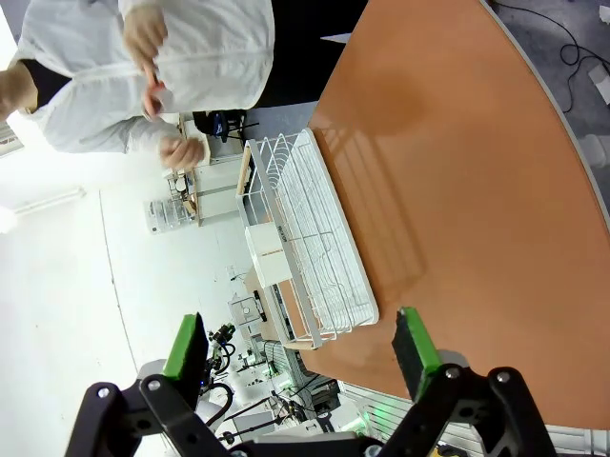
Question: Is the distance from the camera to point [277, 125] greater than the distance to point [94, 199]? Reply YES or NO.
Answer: NO

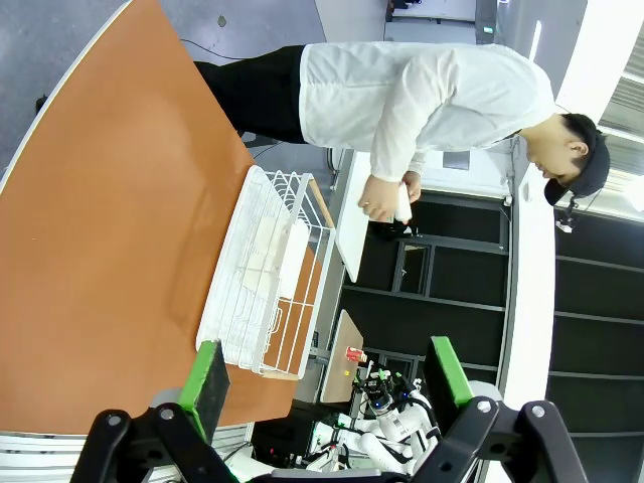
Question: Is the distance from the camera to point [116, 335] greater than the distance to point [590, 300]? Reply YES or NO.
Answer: NO

